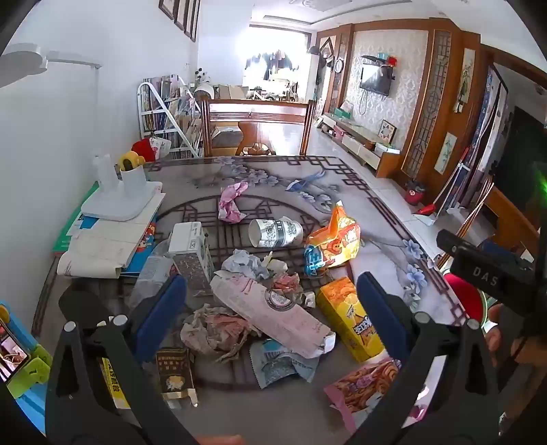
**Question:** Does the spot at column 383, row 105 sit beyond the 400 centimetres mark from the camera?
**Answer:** no

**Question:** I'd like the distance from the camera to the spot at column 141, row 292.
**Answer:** 23.2 centimetres

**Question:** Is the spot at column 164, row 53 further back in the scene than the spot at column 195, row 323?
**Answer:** yes

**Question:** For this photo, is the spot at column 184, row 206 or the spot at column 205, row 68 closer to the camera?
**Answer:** the spot at column 184, row 206

